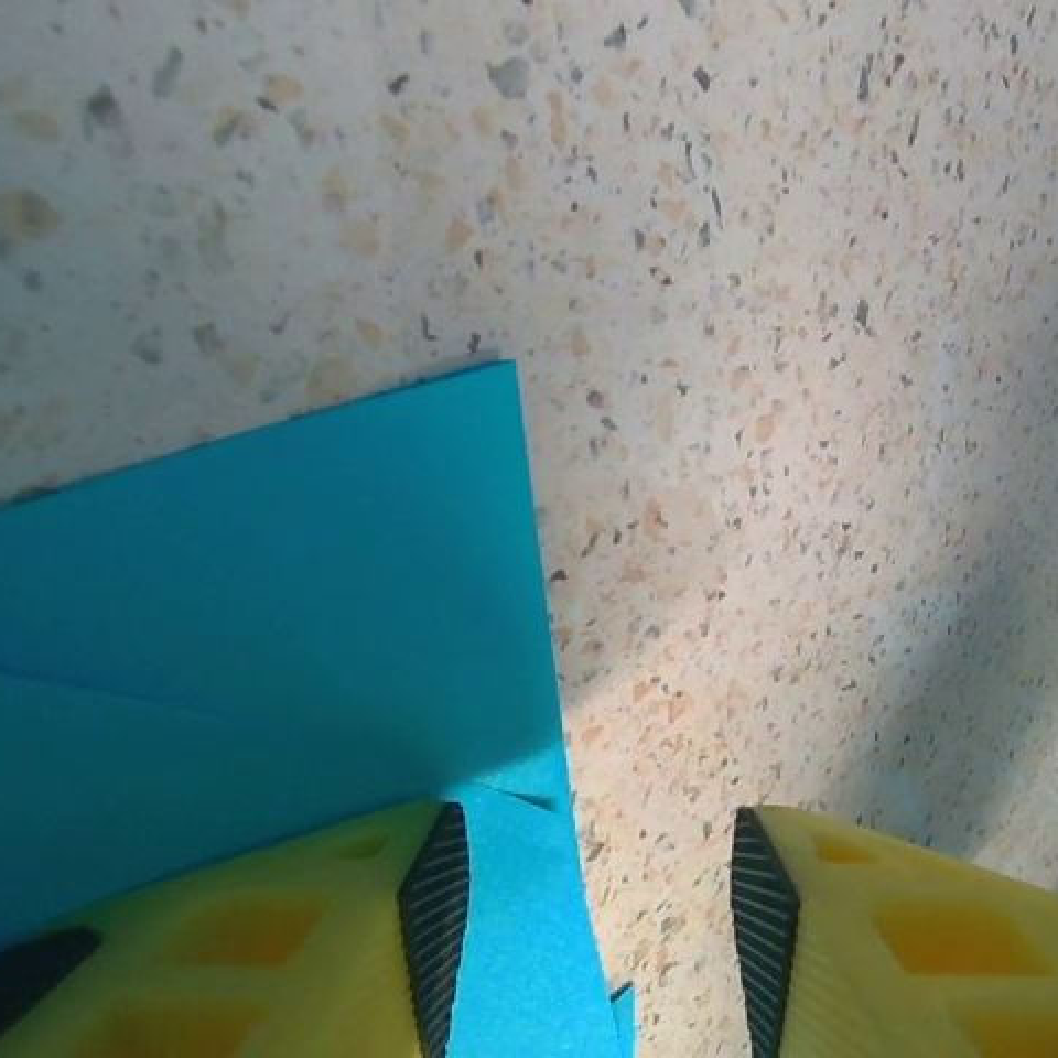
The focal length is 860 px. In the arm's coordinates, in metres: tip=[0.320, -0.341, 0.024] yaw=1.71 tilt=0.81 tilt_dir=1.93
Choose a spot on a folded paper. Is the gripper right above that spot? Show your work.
Folded paper: at (212, 640)
Where the gripper would land: (525, 795)
Offset right in the picture ~ -0.032 m
Offset up in the picture ~ 0.031 m
Picture right, in the arm's axes = (cos(yaw), sin(yaw)) = (cos(1.71), sin(1.71)) = (-0.139, 0.990)
Picture up, in the arm's axes = (-sin(yaw), cos(yaw)) = (-0.990, -0.139)
Move = offset right * picture right + offset up * picture up = -0.032 * (-0.139, 0.990) + 0.031 * (-0.990, -0.139) = (-0.026, -0.036) m
New position = tip + move = (0.320, -0.341) + (-0.026, -0.036) = (0.294, -0.377) m
Length of the move = sqrt((-0.026)**2 + (-0.036)**2) = 0.044 m
Lined up (within 0.02 m)? 0.044 >= 0.02, so no
